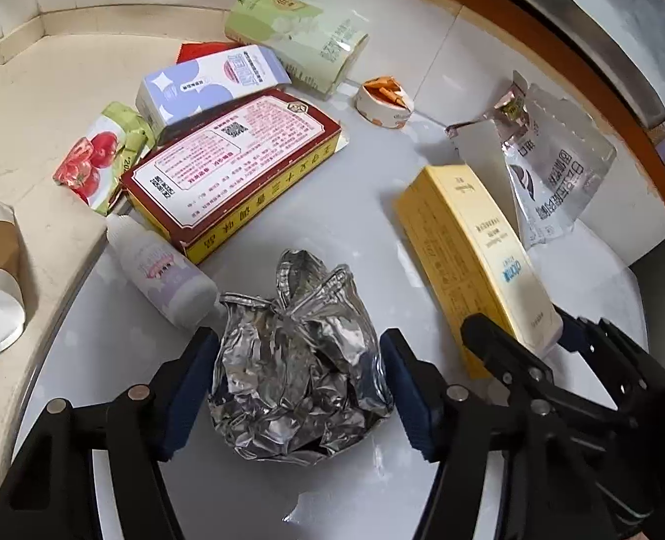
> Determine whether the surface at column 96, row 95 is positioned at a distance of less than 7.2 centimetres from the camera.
No
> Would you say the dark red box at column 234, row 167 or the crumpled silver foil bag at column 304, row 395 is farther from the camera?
The dark red box
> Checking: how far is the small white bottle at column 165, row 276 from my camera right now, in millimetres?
105 millimetres
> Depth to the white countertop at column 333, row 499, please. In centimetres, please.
10.9 centimetres
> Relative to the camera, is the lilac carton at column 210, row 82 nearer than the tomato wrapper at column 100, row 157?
No
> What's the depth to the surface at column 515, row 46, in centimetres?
17.0 centimetres
